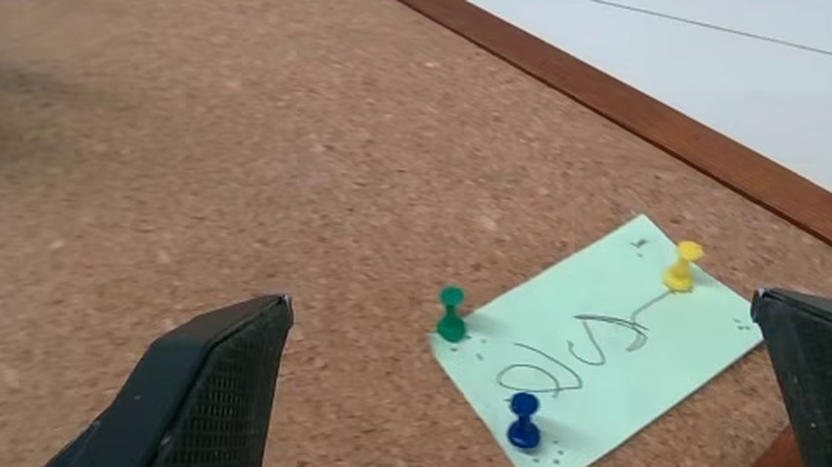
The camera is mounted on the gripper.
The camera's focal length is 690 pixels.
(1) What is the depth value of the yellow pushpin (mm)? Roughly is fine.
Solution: around 178 millimetres
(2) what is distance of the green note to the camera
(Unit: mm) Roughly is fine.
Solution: around 173 millimetres
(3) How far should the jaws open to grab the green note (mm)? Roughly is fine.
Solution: around 50 millimetres
